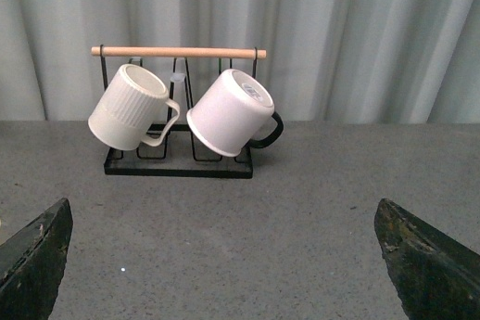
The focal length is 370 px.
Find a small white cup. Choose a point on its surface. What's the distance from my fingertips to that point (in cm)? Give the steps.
Where the fingertips would meet: pixel (215, 208), depth ≈ 10.0 cm
Small white cup: pixel (235, 106), depth ≈ 46.5 cm
Ahead = object depth - fingertip depth = 46.5 - 10.0 = 36.5 cm
Right of the fingertips ≈ 5.4 cm
Down from the fingertips ≈ -4.6 cm
Straight-line distance = √(ahead² + right² + down²) = √(36.5² + 5.4² + (-4.6)²) = 37.2 cm
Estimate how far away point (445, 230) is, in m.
0.468
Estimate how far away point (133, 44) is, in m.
0.661
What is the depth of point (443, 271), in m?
0.075
